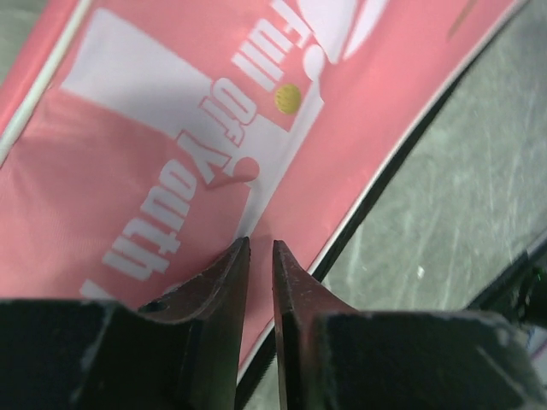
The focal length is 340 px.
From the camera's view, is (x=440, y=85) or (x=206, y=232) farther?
(x=440, y=85)

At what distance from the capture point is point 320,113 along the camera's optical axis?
0.542ft

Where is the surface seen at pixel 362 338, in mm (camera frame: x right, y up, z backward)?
(9, -13, -32)

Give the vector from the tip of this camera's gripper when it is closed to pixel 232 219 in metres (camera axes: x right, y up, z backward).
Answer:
(-0.012, 0.012, -0.002)

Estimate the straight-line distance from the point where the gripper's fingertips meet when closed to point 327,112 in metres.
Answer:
0.076

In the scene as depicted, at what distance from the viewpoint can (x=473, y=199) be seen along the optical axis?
11.49 inches

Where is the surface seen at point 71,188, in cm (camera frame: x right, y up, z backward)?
(-6.9, 0.7, -11.5)

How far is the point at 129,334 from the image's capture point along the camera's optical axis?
0.118ft

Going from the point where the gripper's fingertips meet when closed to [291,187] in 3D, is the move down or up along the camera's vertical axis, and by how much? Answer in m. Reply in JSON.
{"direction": "up", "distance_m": 0.027}

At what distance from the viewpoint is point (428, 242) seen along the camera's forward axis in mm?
262

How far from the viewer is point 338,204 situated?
0.613 feet

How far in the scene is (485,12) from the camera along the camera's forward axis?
0.219 meters

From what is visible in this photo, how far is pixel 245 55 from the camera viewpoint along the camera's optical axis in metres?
0.136

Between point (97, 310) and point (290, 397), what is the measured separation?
44 millimetres

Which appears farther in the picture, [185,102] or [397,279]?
[397,279]

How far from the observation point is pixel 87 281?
0.401 feet

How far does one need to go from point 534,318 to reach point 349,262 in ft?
0.947

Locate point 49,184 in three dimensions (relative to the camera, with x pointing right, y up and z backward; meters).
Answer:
(-0.075, 0.008, -0.112)

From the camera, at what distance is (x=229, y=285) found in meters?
0.093

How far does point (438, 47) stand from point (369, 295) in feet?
0.539

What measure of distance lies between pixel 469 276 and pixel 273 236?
9.43 inches

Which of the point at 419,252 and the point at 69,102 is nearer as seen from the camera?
the point at 69,102

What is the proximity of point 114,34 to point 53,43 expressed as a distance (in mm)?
19

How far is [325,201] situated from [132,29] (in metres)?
0.117

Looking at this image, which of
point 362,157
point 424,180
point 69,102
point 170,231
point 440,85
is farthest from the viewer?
point 424,180

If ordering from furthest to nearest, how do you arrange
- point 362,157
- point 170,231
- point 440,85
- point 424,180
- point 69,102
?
1. point 424,180
2. point 440,85
3. point 362,157
4. point 170,231
5. point 69,102

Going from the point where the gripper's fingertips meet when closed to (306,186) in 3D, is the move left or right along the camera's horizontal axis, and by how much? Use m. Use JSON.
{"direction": "right", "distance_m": 0.023}
